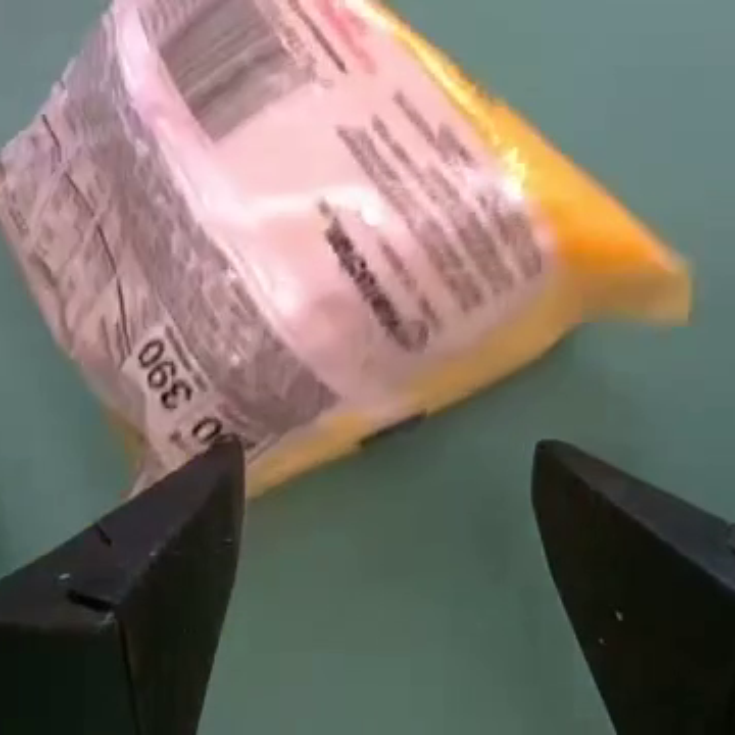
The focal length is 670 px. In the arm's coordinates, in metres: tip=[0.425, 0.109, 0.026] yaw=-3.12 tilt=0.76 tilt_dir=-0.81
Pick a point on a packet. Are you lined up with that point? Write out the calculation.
Packet: pixel (311, 237)
Going straight down, the gripper lands at: (452, 482)
Error right in the picture ≈ -0.006 m
Error up in the picture ≈ 0.037 m
Picture right, in the arm's axes = (cos(yaw), sin(yaw)) = (cos(-3.12), sin(-3.12)) = (-1.000, -0.022)
Picture up, in the arm's axes = (-sin(yaw), cos(yaw)) = (0.022, -1.000)
Move = error right · picture right + error up · picture up = -0.006 · (-1.000, -0.022) + 0.037 · (0.022, -1.000) = (0.007, -0.037) m
New position = tip + move = (0.425, 0.109) + (0.007, -0.037) = (0.432, 0.072) m
Distance to move = √(0.007² + (-0.037)²) = 0.038 m
Lined up (within 0.02 m)? 0.038 ≥ 0.02, so no
